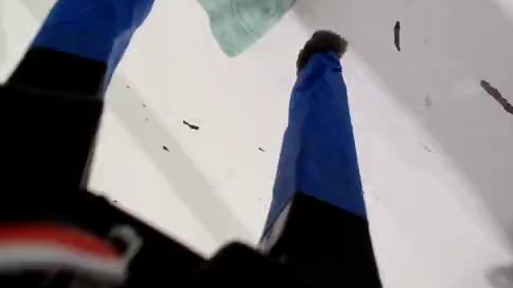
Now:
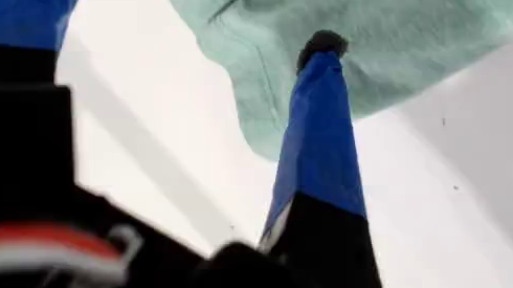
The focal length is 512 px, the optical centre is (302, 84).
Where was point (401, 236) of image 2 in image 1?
[260, 72]
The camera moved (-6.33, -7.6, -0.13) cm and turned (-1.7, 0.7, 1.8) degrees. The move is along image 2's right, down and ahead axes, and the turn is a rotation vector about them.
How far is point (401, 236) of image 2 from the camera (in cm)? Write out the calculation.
In image 1: (260, 72)
Lens distortion: small
Corrected for the turn = (260, 72) rotated by (1.7, -0.7, -1.8) degrees = (253, 58)
Parallax in y = 58 - 236 = -178 px
Pixels from centre = 58 - 84 = -26 px
Depth = (focal length * move down - pixels from centre * move ahead) / parallax = (512 * (-7.6) - (-26) * (-0.13)) / (-178) = (-3891.2 - 3.38) / (-178) = -3894.58 / (-178) = 21.9 cm
